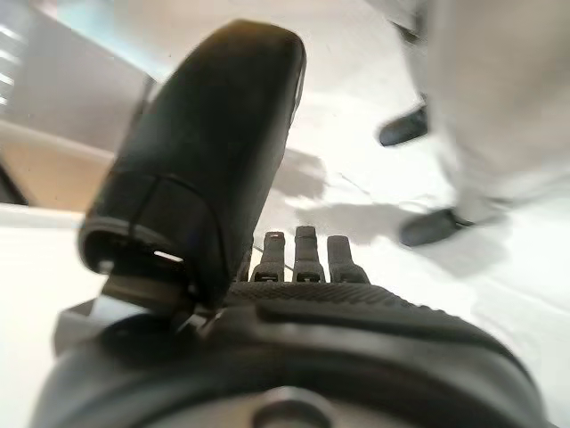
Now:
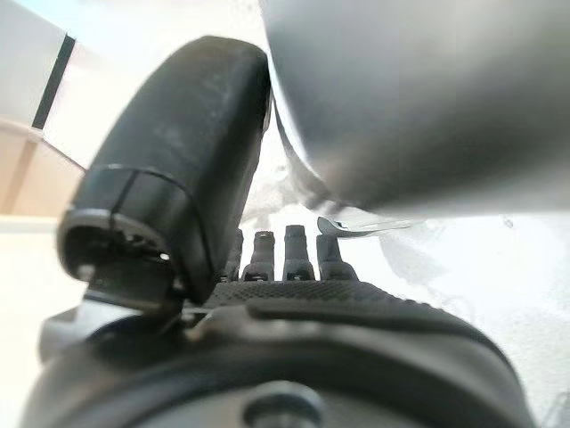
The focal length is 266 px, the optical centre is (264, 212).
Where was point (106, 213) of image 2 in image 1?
moved
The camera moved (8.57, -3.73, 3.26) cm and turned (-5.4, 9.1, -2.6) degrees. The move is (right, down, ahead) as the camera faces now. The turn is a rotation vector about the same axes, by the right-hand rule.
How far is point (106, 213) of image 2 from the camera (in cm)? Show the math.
Match in image 1: it moved, so can't triangulate
Depth by eye: about 4.6 cm
